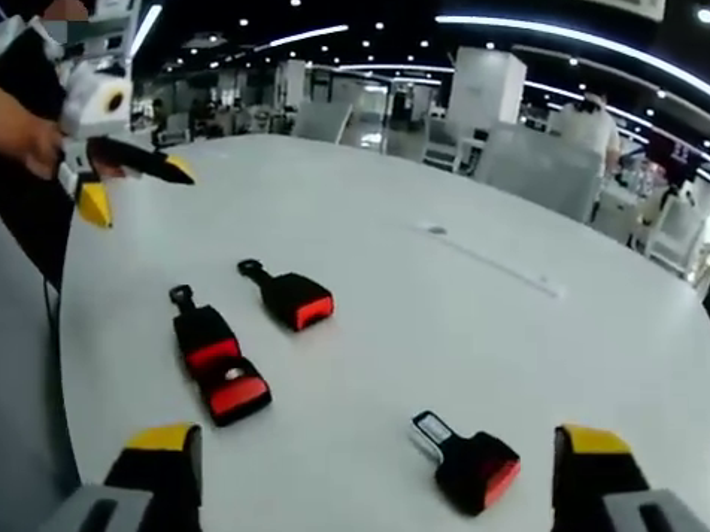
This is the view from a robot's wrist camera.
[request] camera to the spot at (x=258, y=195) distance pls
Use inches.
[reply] 26.3in
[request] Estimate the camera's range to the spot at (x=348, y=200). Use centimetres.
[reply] 67.1cm
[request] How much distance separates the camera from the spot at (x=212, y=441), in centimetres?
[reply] 18.6cm
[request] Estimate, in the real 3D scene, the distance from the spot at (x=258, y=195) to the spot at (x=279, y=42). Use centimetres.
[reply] 623.9cm
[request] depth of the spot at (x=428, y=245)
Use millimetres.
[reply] 514mm
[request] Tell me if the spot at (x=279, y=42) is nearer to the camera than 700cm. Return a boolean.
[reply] true
